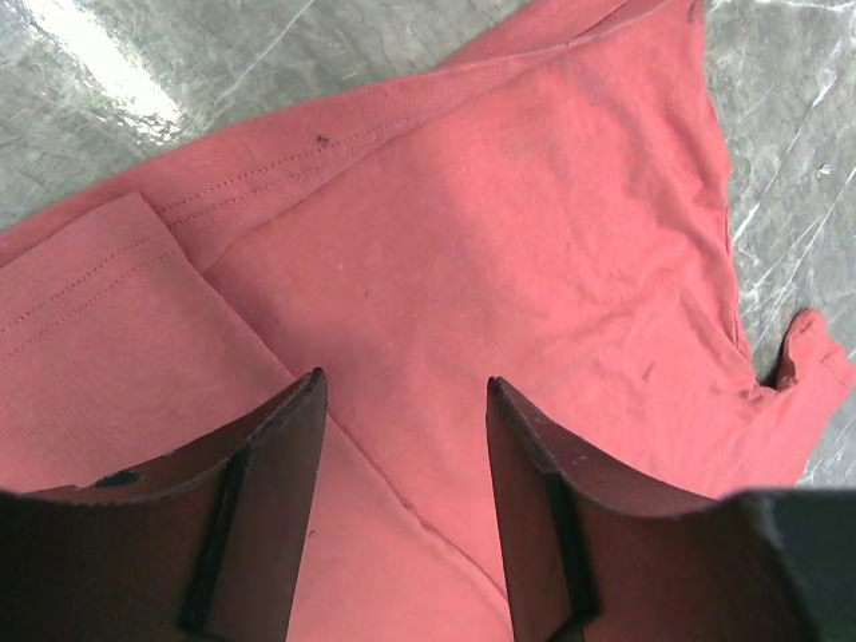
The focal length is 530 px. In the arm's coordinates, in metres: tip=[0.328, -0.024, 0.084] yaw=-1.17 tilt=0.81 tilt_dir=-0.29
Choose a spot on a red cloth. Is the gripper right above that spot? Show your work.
Red cloth: pixel (506, 213)
Spot straight below the gripper: (308, 323)
Gap right in the picture ≈ 0.097 m
Gap up in the picture ≈ 0.040 m
Picture right, in the arm's axes = (cos(yaw), sin(yaw)) = (cos(-1.17), sin(-1.17)) = (0.390, -0.921)
Picture up, in the arm's axes = (-sin(yaw), cos(yaw)) = (0.921, 0.390)
Move = gap right · picture right + gap up · picture up = 0.097 · (0.390, -0.921) + 0.040 · (0.921, 0.390) = (0.075, -0.074) m
Target = tip + move = (0.328, -0.024) + (0.075, -0.074) = (0.403, -0.098) m
Distance to move = √(0.075² + (-0.074)²) = 0.105 m
Lined up (within 0.02 m)? 0.105 ≥ 0.02, so no
